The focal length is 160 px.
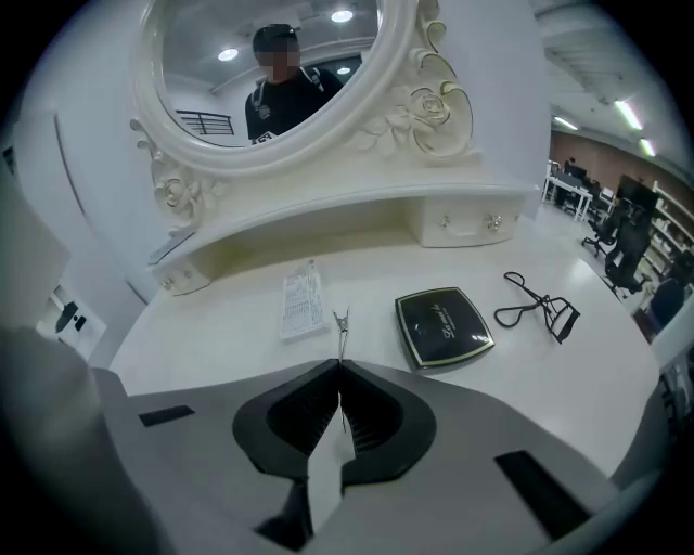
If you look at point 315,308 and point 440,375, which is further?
point 315,308

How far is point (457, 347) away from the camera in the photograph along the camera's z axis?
0.316 ft

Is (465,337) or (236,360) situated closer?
(465,337)

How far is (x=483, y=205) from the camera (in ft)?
0.521

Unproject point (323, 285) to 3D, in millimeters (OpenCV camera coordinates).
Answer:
(-27, 7, 201)

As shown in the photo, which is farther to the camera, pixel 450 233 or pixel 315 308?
pixel 450 233

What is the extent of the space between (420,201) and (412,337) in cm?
16.7

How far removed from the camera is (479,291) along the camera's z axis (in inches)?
5.71

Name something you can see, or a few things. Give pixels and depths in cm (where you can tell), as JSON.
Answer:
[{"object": "flat white sachet", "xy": [303, 304], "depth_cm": 16.8}, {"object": "thin metal tool like tweezers", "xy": [342, 330], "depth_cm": 14.9}, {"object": "black compact", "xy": [442, 327], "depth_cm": 10.9}, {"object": "black eyelash curler", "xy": [541, 301]}]

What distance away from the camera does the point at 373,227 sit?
0.975 ft

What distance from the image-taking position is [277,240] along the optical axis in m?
0.327

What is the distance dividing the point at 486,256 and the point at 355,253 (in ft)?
0.612

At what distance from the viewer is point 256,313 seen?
0.188 metres

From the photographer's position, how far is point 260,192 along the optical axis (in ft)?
0.857

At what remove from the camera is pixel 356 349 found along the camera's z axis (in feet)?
0.431

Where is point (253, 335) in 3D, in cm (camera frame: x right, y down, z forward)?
(-10.2, 6.2, 16.3)

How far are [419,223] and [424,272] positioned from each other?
0.246 ft

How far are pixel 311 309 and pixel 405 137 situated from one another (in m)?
0.289
